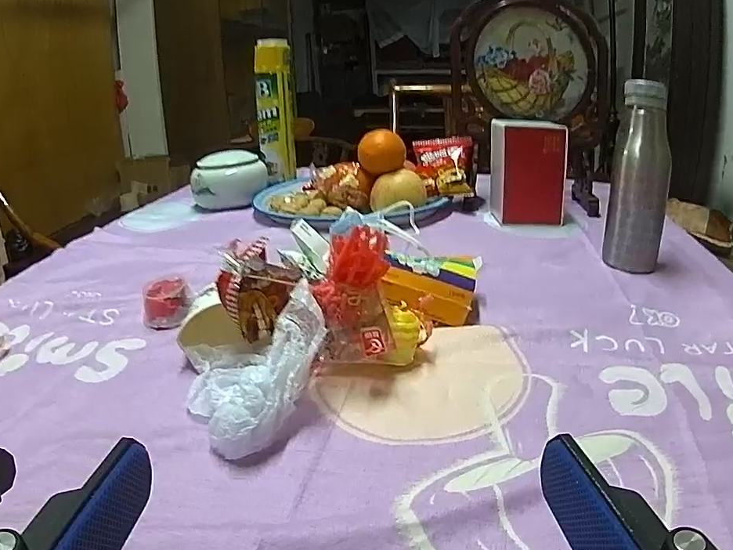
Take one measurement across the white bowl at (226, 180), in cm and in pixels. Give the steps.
Actual size ~ 13.8 cm
Edge pixels: (189, 183), (268, 175)
Size in the image = sqrt((268 - 189)**2 + (183 - 175)**2) = 79 px
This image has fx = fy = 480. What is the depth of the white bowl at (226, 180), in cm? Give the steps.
Distance from the camera = focal length * actual size / size in the image = 480 * 13.8 / 79 = 83.8 cm
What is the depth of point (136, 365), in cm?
36.5
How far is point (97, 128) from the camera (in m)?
2.31
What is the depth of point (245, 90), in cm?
265.4
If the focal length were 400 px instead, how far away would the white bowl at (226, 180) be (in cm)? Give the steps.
Distance from the camera = focal length * actual size / size in the image = 400 * 13.8 / 79 = 69.9 cm
